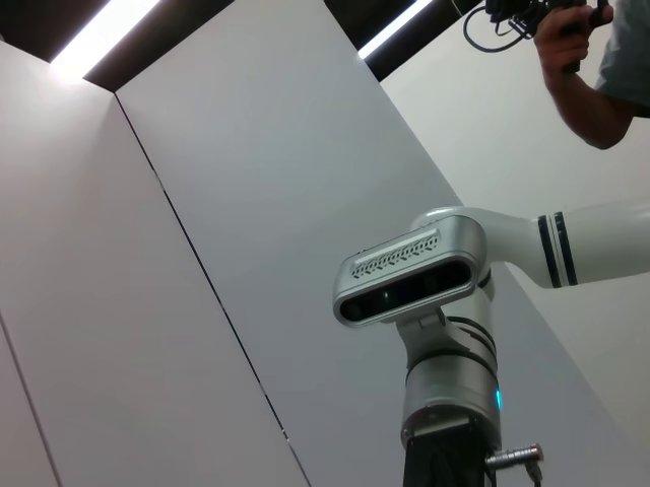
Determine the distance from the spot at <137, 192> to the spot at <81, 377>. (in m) 0.407 m
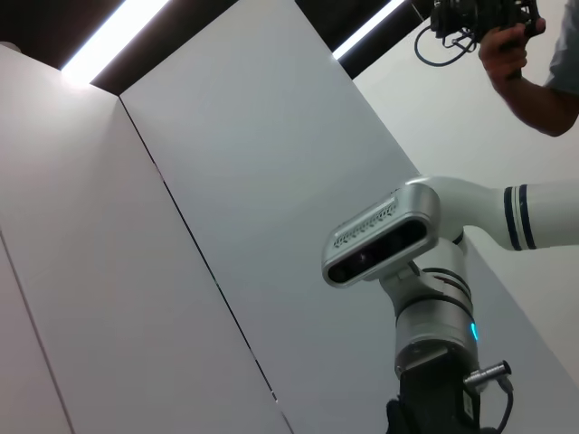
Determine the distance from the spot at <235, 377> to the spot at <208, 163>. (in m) 0.407 m
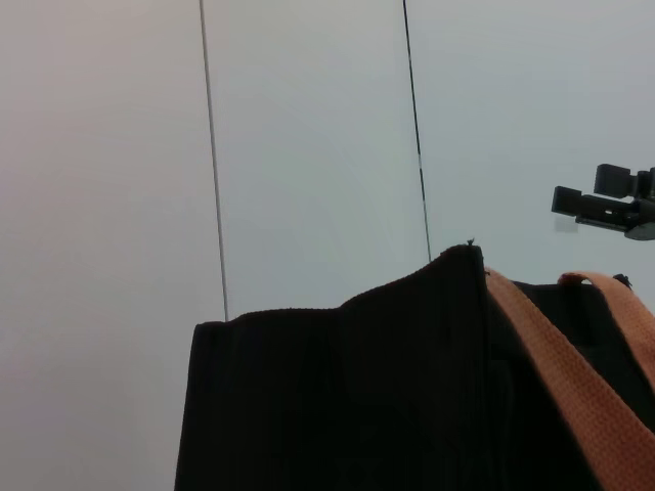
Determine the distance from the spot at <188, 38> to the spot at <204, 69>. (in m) 0.033 m
